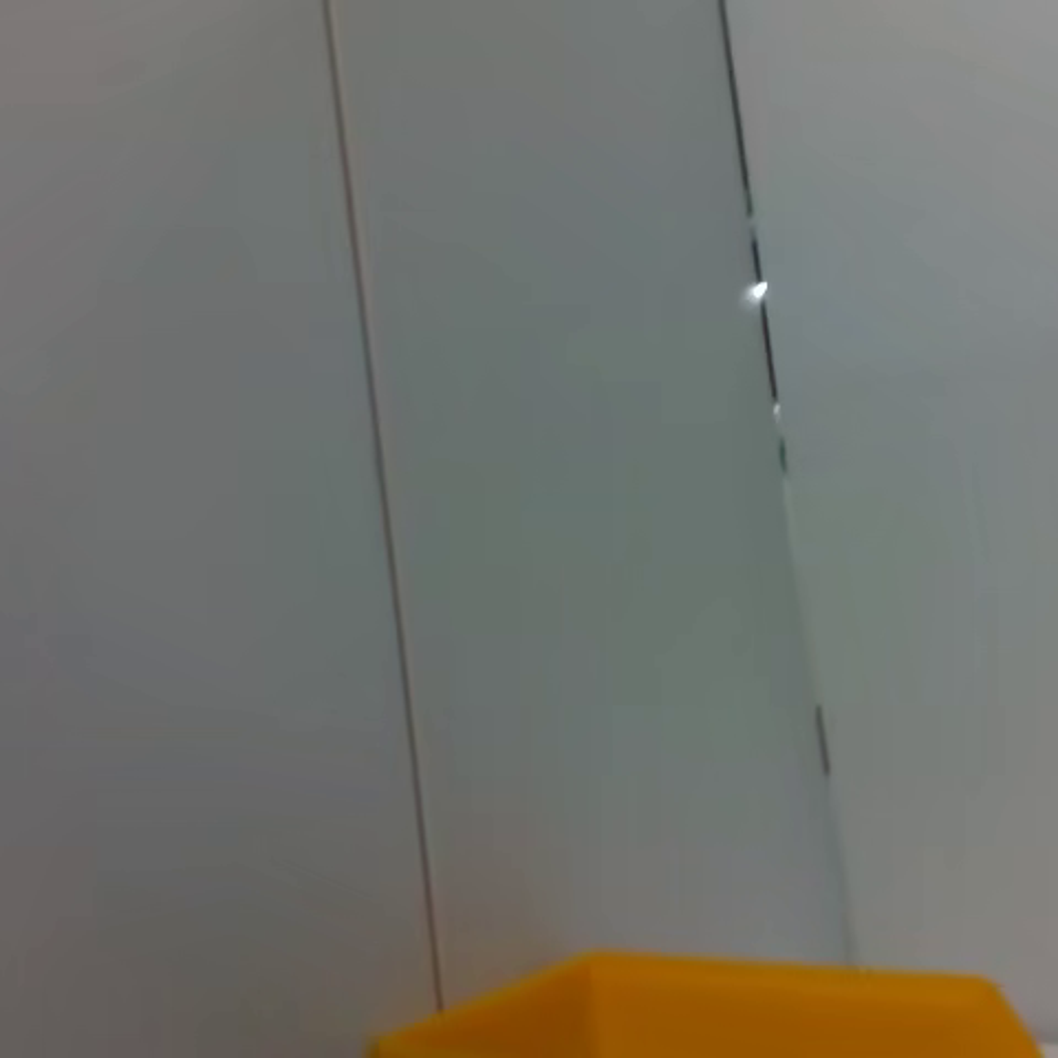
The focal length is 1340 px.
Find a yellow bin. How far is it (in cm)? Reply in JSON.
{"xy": [600, 1003], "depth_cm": 58.3}
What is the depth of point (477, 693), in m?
0.580
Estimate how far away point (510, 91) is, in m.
0.679
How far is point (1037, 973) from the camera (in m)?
0.786
